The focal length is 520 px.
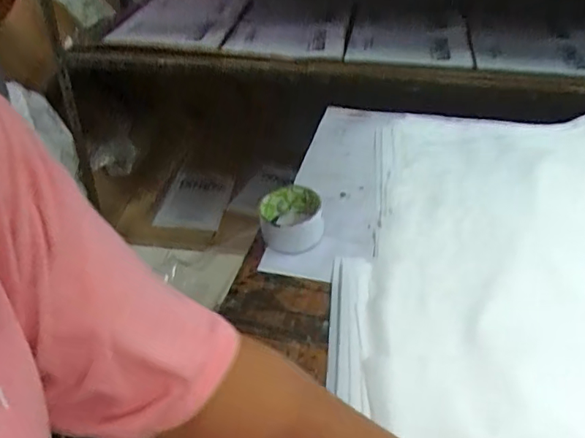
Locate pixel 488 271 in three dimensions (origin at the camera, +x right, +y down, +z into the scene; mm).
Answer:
(247, 67, 660)

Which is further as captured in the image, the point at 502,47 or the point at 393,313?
the point at 502,47

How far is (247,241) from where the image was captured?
1936mm

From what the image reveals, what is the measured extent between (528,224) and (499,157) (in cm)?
13.8

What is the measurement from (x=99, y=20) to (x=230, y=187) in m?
0.740

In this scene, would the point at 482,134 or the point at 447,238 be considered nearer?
the point at 447,238

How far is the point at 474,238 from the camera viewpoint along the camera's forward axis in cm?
69.6

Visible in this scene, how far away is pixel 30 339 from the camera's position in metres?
0.255

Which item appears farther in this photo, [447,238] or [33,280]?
[447,238]

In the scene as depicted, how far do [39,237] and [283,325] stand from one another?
36.7cm

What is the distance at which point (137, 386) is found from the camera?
12.21 inches

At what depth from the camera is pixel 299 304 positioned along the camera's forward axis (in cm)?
60.9

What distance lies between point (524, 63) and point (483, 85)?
12.3cm

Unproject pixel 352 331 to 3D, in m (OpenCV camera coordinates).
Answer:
(0.066, 0.125, 0.577)

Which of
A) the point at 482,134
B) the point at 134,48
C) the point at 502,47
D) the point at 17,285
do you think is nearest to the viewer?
the point at 17,285

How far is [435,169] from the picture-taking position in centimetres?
77.4

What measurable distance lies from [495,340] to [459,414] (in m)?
0.103

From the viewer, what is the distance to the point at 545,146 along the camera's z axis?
769 mm

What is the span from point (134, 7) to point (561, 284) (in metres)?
1.633

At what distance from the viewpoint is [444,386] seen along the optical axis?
21.04 inches

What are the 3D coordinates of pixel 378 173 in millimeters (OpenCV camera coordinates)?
(133, -71, 805)

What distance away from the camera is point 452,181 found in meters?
0.753

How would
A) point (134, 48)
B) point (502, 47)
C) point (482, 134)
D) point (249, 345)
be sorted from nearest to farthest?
point (249, 345), point (482, 134), point (502, 47), point (134, 48)
